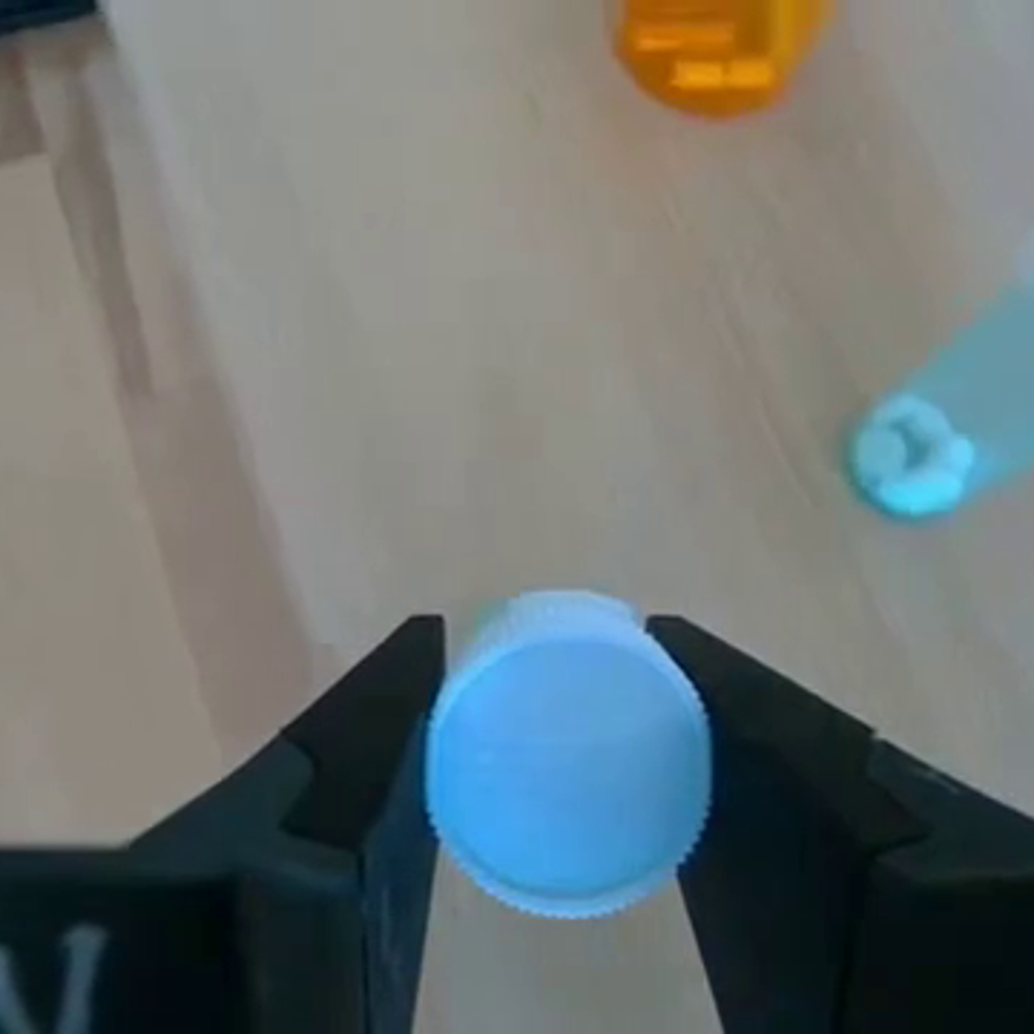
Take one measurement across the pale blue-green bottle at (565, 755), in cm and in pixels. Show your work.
Actual size: about 2.5 cm
Endpoints: (426, 755), (710, 755)
Apparent size = 710 - 426 = 284 px
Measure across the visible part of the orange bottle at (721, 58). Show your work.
Actual size: about 3.8 cm
Endpoints: (618, 58), (805, 58)
Apparent size = 805 - 618 = 187 px
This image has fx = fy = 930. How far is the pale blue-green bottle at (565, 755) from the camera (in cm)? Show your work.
Distance = focal length * actual size / apparent size = 930 * 2.5 / 284 = 8.2 cm
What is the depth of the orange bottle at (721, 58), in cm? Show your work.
Distance = focal length * actual size / apparent size = 930 * 3.8 / 187 = 18.9 cm
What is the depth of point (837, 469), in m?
0.164
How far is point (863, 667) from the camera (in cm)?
15.3
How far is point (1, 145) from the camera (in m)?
0.348
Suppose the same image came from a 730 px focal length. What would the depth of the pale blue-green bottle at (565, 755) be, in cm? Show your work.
Distance = focal length * actual size / apparent size = 730 * 2.5 / 284 = 6.4 cm
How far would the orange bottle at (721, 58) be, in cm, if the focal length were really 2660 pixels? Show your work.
Distance = focal length * actual size / apparent size = 2660 * 3.8 / 187 = 54.1 cm
